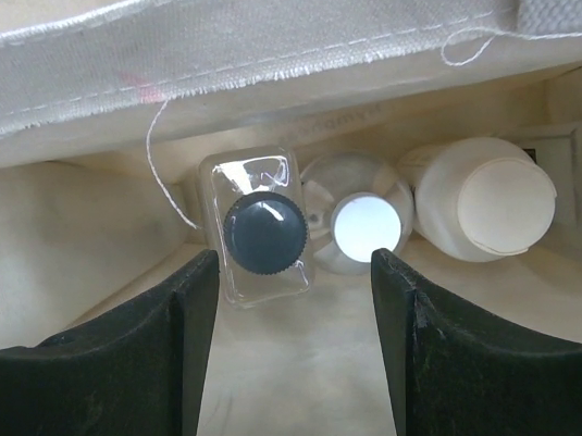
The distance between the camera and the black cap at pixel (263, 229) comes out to 17 centimetres.
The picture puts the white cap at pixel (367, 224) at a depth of 19 centimetres.
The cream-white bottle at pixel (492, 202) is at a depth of 20 centimetres.
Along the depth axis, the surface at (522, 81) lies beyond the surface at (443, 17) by 22 centimetres.
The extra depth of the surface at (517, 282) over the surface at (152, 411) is 17 centimetres.
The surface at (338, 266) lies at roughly 24 centimetres from the camera.
